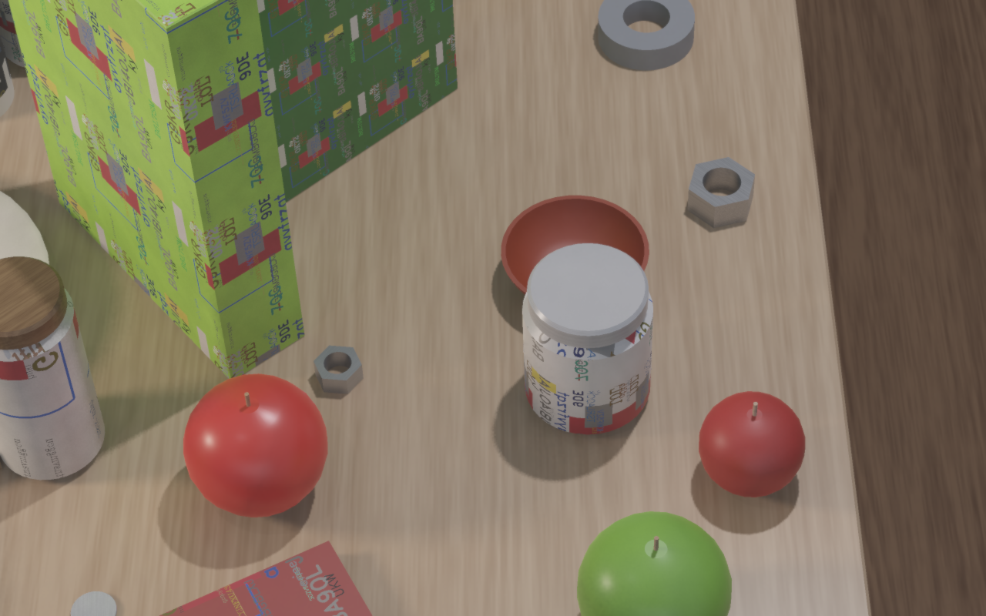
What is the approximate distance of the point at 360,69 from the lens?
4.908 feet

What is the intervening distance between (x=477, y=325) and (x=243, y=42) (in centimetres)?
28.2

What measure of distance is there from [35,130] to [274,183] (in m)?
0.298

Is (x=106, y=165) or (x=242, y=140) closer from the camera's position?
(x=242, y=140)

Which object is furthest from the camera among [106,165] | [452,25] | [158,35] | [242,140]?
[452,25]

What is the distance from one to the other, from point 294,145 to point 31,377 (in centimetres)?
26.8

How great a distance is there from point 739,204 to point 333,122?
0.865ft

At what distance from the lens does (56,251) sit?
150.2 centimetres

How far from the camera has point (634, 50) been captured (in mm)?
1579

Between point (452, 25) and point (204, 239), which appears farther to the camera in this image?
point (452, 25)

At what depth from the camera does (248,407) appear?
132.1 centimetres

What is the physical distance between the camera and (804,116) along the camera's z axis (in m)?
1.559

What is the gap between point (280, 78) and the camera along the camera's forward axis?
144.4 cm

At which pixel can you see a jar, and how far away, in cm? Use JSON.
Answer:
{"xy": [587, 339], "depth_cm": 132.6}

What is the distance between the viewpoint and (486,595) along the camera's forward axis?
52.23 inches

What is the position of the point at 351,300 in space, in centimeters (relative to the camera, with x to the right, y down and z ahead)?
(-8.8, -0.5, 146.9)

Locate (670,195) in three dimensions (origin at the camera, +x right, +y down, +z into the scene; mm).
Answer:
(114, -72, 1517)

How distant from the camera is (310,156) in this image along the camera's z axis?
1512 mm
